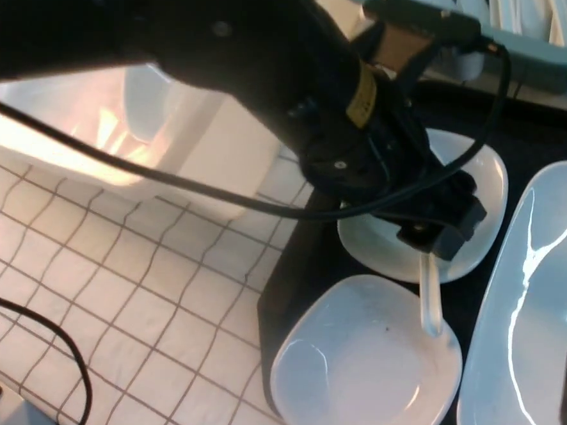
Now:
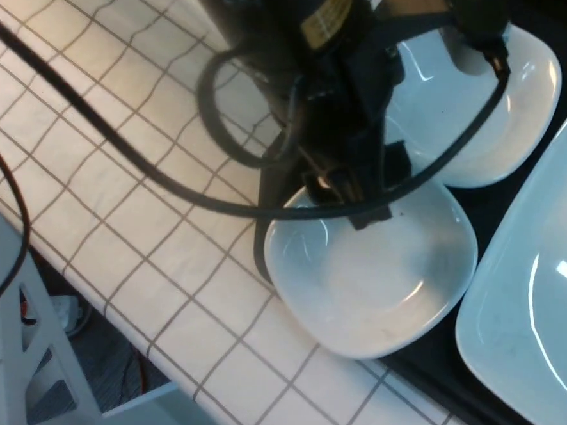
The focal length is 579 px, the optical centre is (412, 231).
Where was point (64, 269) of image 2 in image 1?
out of view
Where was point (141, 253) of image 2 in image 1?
[164, 415]
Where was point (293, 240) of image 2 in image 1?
[296, 370]
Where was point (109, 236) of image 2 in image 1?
[133, 405]
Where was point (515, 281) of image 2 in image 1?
[502, 370]
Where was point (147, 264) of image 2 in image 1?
[171, 424]
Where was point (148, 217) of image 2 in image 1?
[165, 379]
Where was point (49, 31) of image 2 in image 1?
[52, 229]
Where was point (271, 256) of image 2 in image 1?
[279, 395]
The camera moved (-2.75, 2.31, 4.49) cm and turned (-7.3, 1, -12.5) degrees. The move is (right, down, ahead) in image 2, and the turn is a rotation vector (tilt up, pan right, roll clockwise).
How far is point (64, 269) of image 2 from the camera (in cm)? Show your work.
In image 1: out of view, so can't triangulate
Depth ≈ 42.8 cm
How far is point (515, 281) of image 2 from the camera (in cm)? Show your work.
In image 1: (502, 370)
Lens distortion: small
Corrected for the turn = (502, 370) rotated by (7.3, -1, 12.5) degrees = (466, 309)
Disparity in x = 466 − 515 = -49 px
Pixels from centre = 466 − 412 = 54 px
Depth = (focal length × move right − pixels from centre × move ahead) ÷ disparity = (579 × (-2.75) − 54 × 4.49) ÷ (-49) = (-1592.25 − 242.46) ÷ (-49) = -1834.71 ÷ (-49) = 37.4 cm
